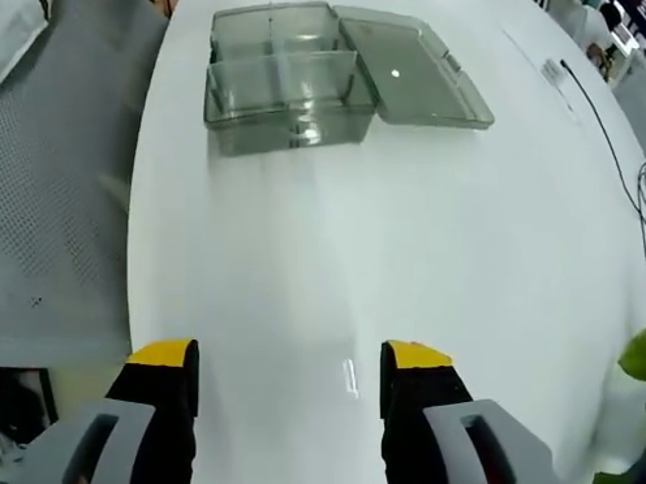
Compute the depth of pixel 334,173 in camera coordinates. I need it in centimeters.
19.9

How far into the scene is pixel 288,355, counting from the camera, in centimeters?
16.3

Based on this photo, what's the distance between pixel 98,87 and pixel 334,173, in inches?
9.9

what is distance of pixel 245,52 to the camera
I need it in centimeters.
22.9

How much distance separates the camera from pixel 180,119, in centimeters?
20.1

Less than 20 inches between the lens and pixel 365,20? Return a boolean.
True

